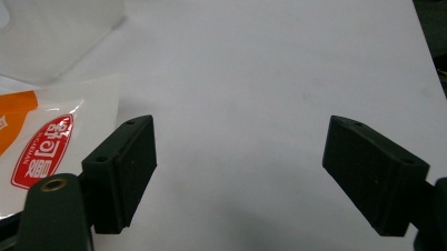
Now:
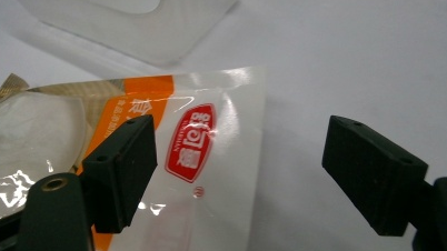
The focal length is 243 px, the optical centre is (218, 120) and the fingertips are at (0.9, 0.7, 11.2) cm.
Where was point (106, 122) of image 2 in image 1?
out of view
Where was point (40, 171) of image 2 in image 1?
out of view
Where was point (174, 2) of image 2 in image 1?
[31, 19]
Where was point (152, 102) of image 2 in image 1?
[9, 119]
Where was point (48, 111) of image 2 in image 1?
out of view
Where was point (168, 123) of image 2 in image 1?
[23, 137]
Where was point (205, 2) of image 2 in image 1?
[78, 18]
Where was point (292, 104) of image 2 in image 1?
[164, 108]
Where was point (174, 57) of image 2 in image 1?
[50, 73]
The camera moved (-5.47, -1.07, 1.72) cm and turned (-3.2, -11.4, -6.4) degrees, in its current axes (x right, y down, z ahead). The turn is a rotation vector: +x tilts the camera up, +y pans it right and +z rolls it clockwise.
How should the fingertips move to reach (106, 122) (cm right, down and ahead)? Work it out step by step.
Same point in image 1: out of view, so can't triangulate
Depth ≈ 16.1 cm
Right of the camera = (x - centre x) * depth / focal length = (106 - 218) * 16.1 / 243 = -7.4 cm
Down from the camera = (y - centre y) * depth / focal length = (122 - 120) * 16.1 / 243 = 0.1 cm
From the fingertips = (right, down, depth) - fingertips = (-7.4, 0.1, 16.1) - (0.9, 0.7, 11.2) = (-8.3, -0.6, 4.9) cm
Is that point where the fingertips would close? no
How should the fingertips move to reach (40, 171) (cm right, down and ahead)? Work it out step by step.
Same point in image 1: out of view, so can't triangulate
Depth ≈ 14.5 cm
Right of the camera ≈ -10.8 cm
Down from the camera ≈ 3.1 cm
From the fingertips = (right, down, depth) - fingertips = (-10.8, 3.1, 14.5) - (0.9, 0.7, 11.2) = (-11.7, 2.4, 3.3) cm
Is that point where the fingertips would close? no
